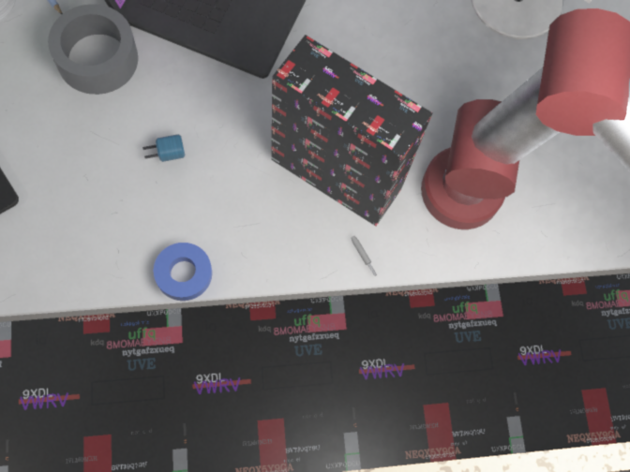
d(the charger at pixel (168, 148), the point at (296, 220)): 0.187 m
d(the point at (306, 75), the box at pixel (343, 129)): 0.070 m
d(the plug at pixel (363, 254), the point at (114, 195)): 0.324 m
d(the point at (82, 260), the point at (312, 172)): 0.304 m
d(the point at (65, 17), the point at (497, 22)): 0.588 m
